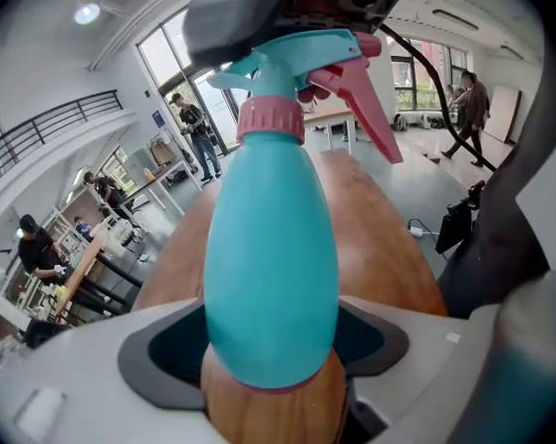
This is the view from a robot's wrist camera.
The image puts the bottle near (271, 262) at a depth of 3 in.
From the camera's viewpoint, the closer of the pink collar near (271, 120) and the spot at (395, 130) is the pink collar near (271, 120).
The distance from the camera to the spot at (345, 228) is 10 in.
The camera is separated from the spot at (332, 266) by 3 in.
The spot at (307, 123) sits 41 in from the camera.
